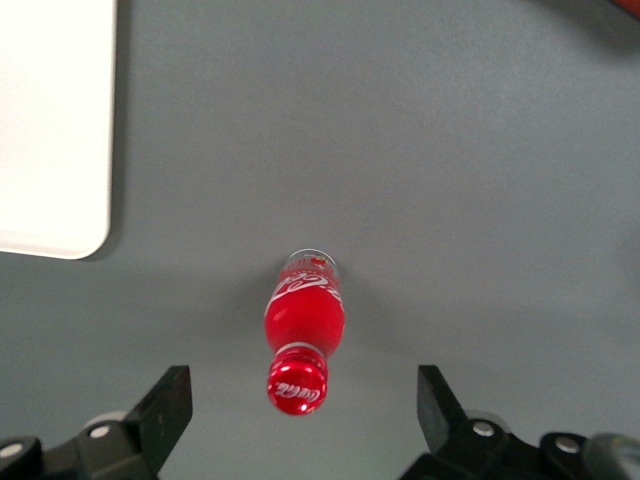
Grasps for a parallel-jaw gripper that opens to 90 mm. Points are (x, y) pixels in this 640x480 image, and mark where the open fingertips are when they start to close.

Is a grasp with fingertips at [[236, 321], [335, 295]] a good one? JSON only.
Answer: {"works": false, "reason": "slips"}

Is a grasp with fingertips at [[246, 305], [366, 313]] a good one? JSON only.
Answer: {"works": false, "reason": "slips"}

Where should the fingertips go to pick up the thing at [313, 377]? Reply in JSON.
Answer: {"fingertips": [[252, 356], [345, 360]]}

